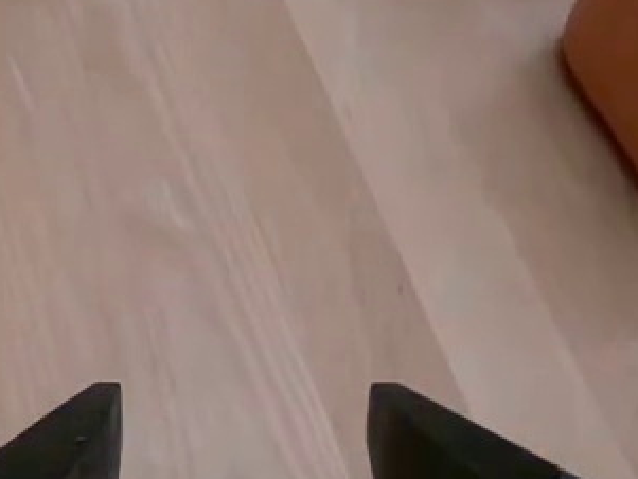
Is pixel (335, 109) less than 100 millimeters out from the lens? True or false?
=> false
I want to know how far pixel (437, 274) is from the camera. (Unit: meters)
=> approx. 0.262 meters
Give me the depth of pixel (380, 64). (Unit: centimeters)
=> approx. 30.6 centimeters
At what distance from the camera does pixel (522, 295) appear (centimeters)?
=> approx. 26.7 centimeters
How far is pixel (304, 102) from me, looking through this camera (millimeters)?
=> approx. 285 millimeters
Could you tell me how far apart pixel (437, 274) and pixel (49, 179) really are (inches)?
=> approx. 5.7 inches
